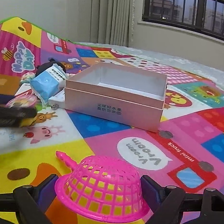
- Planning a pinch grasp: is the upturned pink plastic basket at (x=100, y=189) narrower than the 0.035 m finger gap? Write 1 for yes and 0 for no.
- 0
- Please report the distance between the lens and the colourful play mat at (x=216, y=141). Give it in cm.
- 30.9 cm
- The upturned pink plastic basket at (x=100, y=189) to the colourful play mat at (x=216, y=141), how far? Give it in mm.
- 306 mm
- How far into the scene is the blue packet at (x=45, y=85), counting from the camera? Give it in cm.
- 39.6 cm
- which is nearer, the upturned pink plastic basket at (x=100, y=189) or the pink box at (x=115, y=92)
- the upturned pink plastic basket
